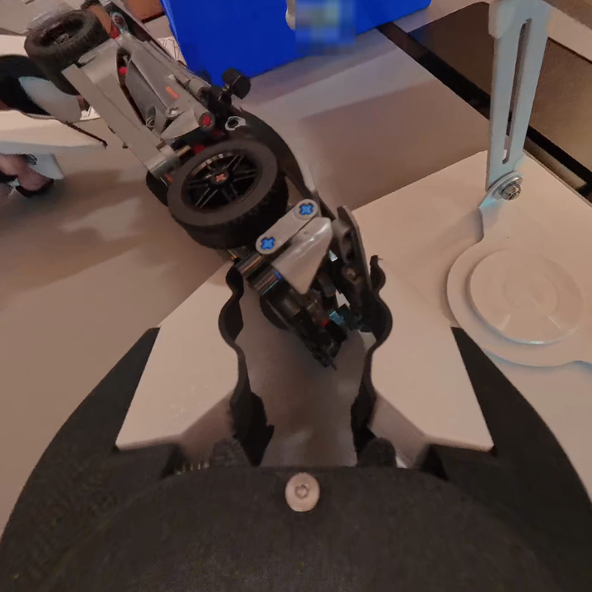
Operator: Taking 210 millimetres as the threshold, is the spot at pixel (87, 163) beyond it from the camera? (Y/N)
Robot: Y.
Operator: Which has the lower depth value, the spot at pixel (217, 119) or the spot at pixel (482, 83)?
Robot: The spot at pixel (217, 119).
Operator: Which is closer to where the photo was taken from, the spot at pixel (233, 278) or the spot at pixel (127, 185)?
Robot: The spot at pixel (233, 278).
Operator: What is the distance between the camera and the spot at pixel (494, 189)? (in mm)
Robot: 190 millimetres.
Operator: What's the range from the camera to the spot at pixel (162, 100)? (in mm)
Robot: 129 millimetres.
